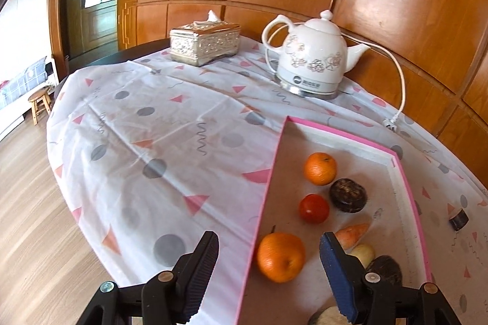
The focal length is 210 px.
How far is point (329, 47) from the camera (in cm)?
33.6
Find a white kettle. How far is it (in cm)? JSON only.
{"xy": [312, 57], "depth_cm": 34.9}
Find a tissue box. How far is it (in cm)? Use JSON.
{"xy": [204, 43], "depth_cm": 40.5}
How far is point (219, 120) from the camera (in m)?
0.297
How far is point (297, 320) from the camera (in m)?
0.141
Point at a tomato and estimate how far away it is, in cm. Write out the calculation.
Pixel: (313, 208)
Opposite edges: (298, 209), (329, 209)
Apparent span = 329 - 298 = 31 px
True span ≈ 3.0 cm
Distance = focal length · true span / apparent span = 210 · 3.0 / 31 = 20.3 cm
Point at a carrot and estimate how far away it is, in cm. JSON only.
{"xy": [351, 234], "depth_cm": 18.3}
